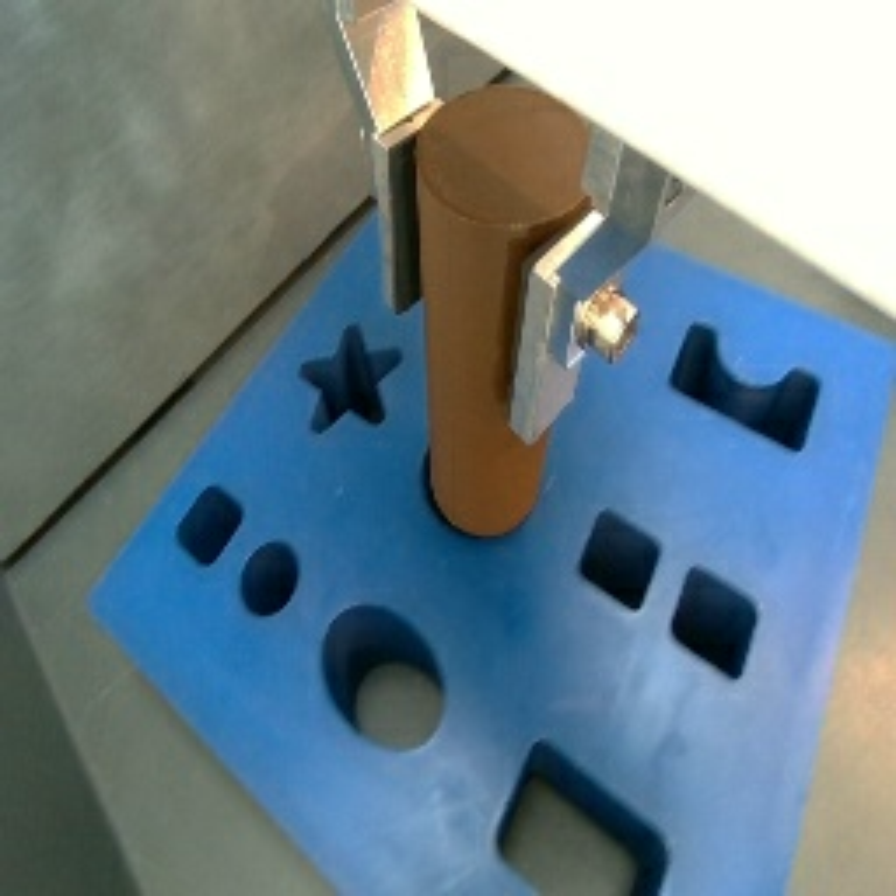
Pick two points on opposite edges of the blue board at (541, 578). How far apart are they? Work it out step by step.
True span ≈ 24.3 cm
Endpoints: (163, 499), (835, 640)
Span in pixels = √((835 − 163)² + (640 − 499)²) = 687 px
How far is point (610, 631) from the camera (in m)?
0.179
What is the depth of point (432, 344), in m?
0.159
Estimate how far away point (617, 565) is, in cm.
21.2
